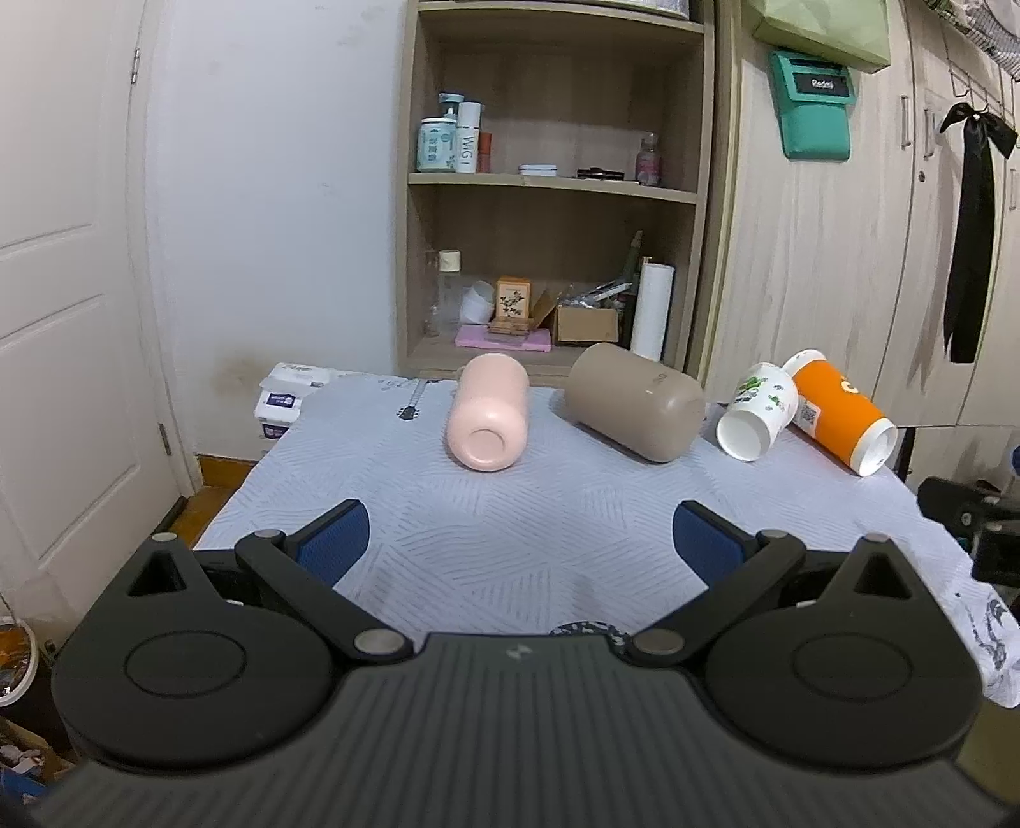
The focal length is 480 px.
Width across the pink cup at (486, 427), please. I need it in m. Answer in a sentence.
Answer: The pink cup at (486, 427) has a width of 0.056 m.
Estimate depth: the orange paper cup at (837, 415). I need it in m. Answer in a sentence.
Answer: Along the camera's viewing axis, the orange paper cup at (837, 415) is 0.386 m out.
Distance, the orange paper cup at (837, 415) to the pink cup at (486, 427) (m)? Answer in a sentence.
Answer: The real-world distance between the orange paper cup at (837, 415) and the pink cup at (486, 427) is approximately 0.338 m.
